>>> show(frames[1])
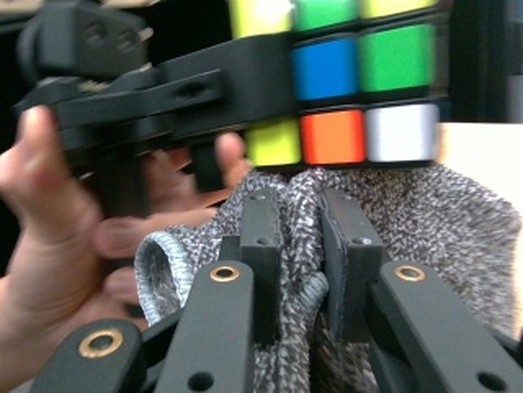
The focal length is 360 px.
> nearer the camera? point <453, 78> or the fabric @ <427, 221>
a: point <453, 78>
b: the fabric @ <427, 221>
b
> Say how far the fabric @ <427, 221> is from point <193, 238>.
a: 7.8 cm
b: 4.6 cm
a
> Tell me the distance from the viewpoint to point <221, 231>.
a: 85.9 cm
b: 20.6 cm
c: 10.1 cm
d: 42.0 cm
c
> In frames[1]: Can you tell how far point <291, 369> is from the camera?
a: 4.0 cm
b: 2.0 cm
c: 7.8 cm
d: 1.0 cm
c
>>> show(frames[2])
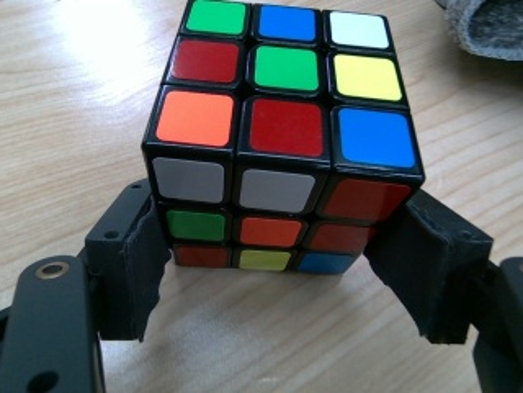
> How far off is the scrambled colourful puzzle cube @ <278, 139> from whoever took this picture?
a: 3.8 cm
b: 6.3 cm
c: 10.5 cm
b
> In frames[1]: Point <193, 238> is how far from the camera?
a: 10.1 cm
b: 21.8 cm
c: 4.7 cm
a
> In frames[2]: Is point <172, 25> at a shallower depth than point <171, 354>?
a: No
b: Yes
a
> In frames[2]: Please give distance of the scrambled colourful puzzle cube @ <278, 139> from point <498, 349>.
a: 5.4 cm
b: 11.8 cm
a
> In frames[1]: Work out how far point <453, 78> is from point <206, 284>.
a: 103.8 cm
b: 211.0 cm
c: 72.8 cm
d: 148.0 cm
d
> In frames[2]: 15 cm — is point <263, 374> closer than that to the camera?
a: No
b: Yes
b
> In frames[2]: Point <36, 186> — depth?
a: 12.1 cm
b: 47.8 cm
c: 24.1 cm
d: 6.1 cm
a
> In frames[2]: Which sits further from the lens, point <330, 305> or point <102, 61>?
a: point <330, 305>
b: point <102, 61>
b
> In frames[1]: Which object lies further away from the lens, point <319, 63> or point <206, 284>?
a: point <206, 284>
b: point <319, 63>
b
